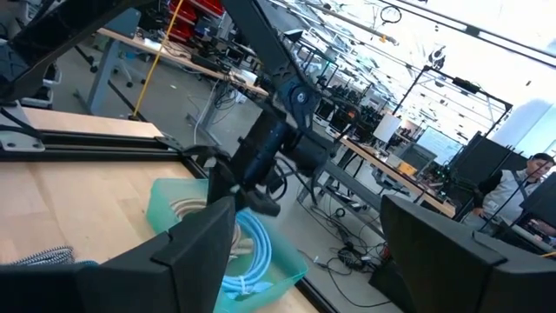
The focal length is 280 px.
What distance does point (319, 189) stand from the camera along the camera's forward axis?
3299mm

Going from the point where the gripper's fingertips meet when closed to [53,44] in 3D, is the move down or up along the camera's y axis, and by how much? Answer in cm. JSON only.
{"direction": "up", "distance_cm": 16.6}

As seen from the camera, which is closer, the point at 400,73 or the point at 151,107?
the point at 151,107

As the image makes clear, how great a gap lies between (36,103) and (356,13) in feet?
15.330

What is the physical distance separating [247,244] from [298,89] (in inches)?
11.44

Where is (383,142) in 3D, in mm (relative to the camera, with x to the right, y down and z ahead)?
(970, -147, 2594)

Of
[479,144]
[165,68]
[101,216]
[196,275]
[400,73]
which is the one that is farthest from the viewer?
[165,68]

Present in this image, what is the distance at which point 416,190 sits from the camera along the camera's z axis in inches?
90.06

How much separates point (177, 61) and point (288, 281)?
7.214 ft

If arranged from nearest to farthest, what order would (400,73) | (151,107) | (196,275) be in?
(196,275) < (151,107) < (400,73)

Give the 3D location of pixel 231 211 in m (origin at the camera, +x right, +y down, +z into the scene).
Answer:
(-0.017, 0.019, 0.099)

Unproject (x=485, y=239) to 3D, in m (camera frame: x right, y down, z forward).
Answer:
(0.051, 0.020, 0.068)

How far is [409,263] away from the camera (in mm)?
85

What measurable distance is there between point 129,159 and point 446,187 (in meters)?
2.737

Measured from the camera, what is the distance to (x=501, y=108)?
277.8 centimetres

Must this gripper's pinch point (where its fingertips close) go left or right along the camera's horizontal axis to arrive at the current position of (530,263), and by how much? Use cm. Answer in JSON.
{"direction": "right", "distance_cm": 4.0}

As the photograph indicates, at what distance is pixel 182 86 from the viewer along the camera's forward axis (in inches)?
174.04

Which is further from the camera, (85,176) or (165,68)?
(165,68)

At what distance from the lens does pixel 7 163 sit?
423mm

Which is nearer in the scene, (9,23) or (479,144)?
(9,23)

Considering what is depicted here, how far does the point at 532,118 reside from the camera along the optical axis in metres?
3.393

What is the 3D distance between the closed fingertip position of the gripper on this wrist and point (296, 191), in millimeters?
3166

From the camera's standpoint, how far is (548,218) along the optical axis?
206.7 centimetres

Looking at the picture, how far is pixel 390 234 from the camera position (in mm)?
96

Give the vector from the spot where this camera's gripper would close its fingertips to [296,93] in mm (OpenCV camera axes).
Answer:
(15, -112, 297)

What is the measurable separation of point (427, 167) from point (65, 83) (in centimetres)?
350.5

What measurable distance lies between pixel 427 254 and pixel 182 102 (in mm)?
4079
